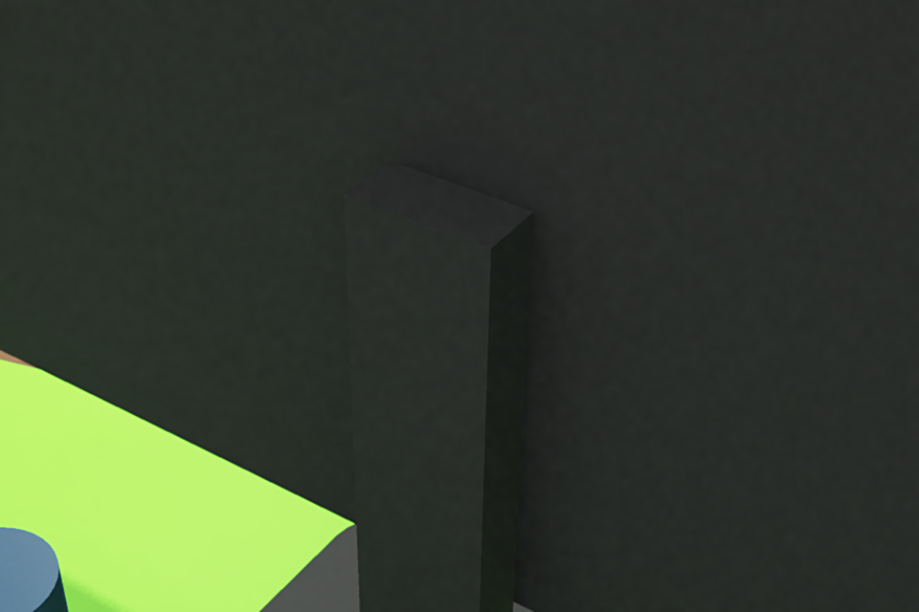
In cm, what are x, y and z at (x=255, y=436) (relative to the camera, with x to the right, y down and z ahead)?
(-8.4, 5.4, 61.3)

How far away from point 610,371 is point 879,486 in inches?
3.60

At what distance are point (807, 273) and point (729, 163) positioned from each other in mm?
39

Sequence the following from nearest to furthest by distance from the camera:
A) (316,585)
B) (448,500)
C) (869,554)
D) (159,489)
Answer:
(869,554) < (448,500) < (316,585) < (159,489)

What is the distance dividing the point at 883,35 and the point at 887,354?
0.312 ft

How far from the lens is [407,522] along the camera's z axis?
0.540 m

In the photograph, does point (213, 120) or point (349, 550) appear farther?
point (349, 550)

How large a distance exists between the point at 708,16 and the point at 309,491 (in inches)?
11.50

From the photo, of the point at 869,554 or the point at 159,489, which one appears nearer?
the point at 869,554

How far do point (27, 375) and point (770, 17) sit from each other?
1.860ft

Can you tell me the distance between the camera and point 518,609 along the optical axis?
690mm

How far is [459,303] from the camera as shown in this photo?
468mm

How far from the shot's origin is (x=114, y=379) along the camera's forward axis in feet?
2.137

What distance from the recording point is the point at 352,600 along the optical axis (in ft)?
2.273

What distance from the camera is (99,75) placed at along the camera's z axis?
1.813ft

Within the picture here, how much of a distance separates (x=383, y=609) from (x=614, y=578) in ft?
0.320

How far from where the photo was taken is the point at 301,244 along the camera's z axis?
1.761 feet

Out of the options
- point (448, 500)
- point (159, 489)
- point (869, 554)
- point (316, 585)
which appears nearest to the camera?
point (869, 554)

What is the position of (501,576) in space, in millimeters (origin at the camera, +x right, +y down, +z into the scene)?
(15, 100, 549)

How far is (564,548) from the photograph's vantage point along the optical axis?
1.771ft

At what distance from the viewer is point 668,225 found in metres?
0.440

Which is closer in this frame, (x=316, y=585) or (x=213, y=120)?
(x=213, y=120)

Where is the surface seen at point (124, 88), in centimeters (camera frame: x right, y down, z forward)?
(-12.3, -8.0, 54.8)
